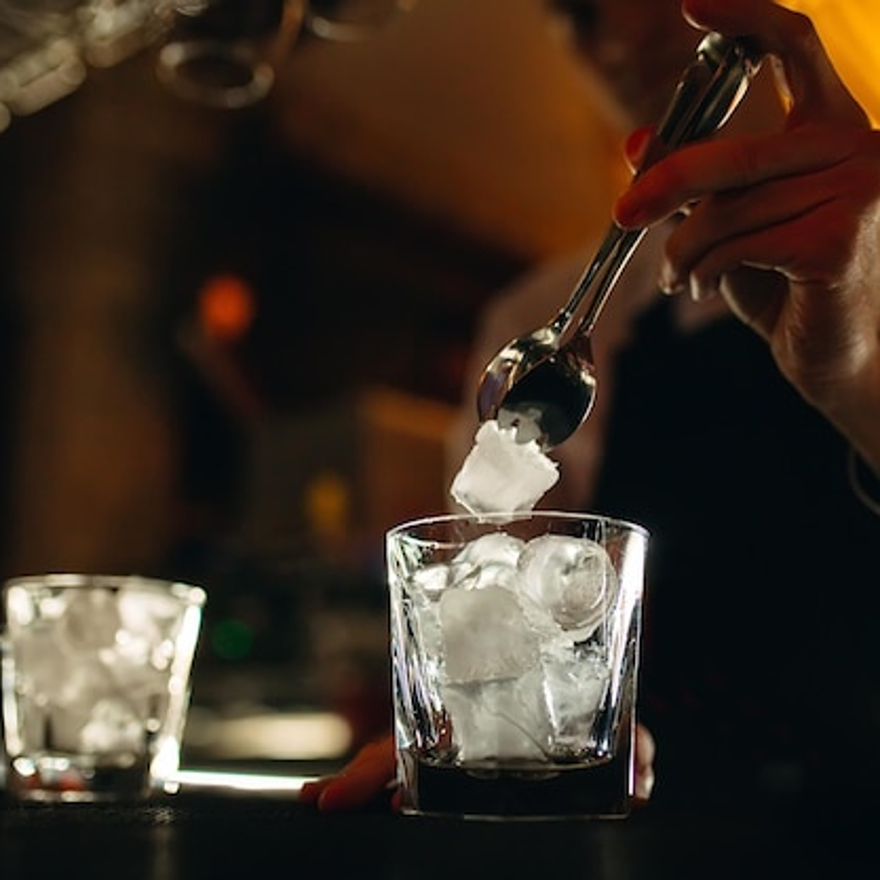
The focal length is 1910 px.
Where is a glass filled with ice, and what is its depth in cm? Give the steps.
Pixel: (515, 663)
Opposite edges: (511, 817), (520, 511)
Size in pixels = sqrt((520 - 511)**2 + (817 - 511)**2) = 306 px
Actual size ~ 9.7 cm
Depth = focal length * actual size / size in pixels = 1910 * 9.7 / 306 = 60.5 cm
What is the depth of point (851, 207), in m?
0.69
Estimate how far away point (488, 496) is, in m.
0.66
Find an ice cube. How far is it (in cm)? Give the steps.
Pixel: (568, 581)
Opposite edges: (534, 539), (598, 623)
Size in pixels = sqrt((598 - 534)**2 + (623 - 539)**2) = 106 px
Actual size ~ 3.3 cm
Depth = focal length * actual size / size in pixels = 1910 * 3.3 / 106 = 59.5 cm
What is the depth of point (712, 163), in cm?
67.7
